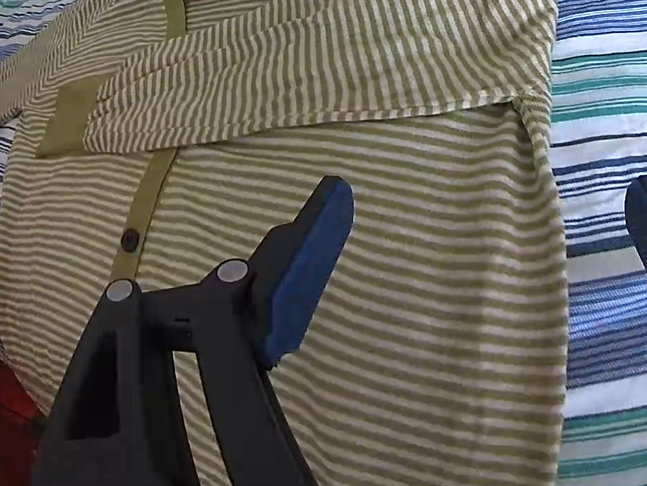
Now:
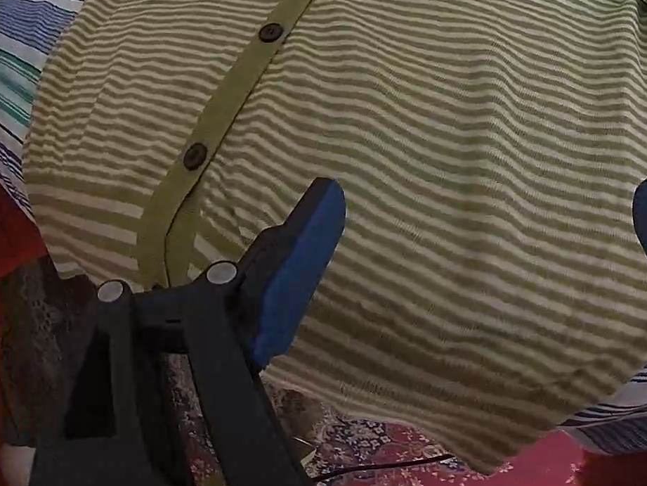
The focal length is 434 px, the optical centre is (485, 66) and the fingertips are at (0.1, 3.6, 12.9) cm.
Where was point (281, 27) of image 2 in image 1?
[137, 233]
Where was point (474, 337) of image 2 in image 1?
out of view
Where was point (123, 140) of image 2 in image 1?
[59, 345]
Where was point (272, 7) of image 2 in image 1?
[130, 203]
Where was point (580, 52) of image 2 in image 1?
[437, 227]
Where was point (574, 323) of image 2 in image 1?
out of view
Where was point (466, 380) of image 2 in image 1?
out of view
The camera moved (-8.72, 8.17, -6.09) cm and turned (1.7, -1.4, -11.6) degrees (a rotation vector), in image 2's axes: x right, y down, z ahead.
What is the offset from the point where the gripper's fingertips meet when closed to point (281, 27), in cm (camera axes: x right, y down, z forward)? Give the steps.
Same point in image 1: (137, 233)
Lens distortion: too large to triangulate
Depth ≈ 23.6 cm
Right of the camera ≈ -12.1 cm
Down from the camera ≈ -2.3 cm
From the fingertips = (right, down, depth) - fingertips = (-12.1, -2.3, 23.6) - (0.1, 3.6, 12.9) = (-12.2, -5.9, 10.7) cm
Between the fingers? no
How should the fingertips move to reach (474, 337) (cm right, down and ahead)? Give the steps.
Same point in image 1: out of view, so can't triangulate
Depth ≈ 14.0 cm
Right of the camera ≈ -0.4 cm
Down from the camera ≈ 10.2 cm
From the fingertips = (right, down, depth) - fingertips = (-0.4, 10.2, 14.0) - (0.1, 3.6, 12.9) = (-0.5, 6.6, 1.1) cm
Between the fingers? no
